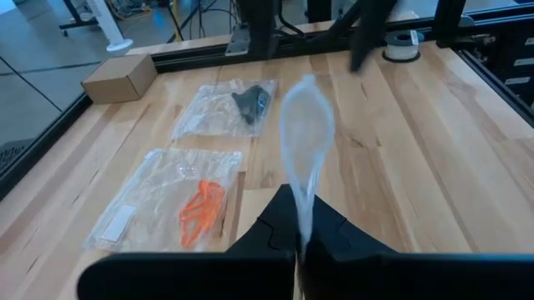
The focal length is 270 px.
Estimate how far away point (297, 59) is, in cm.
56.0
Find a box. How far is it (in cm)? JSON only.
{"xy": [119, 82], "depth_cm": 51.5}
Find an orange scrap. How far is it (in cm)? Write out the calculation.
Pixel: (197, 216)
Opposite edges: (181, 242), (218, 184)
Size in pixels = sqrt((218 - 181)^2 + (242 - 184)^2) = 69 px
Actual size ≈ 7.8 cm
Depth = focal length * actual size / size in pixels = 270 * 7.8 / 69 = 30.5 cm
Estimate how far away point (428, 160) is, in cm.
32.2
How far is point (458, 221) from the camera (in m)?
0.263
